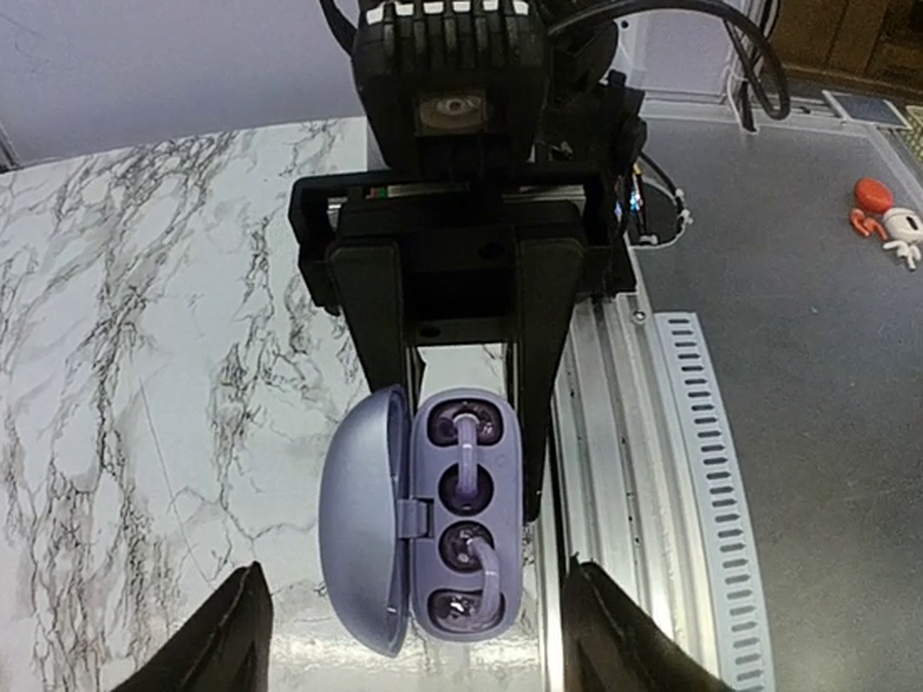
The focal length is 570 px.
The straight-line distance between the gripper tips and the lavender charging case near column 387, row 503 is 2.3cm.
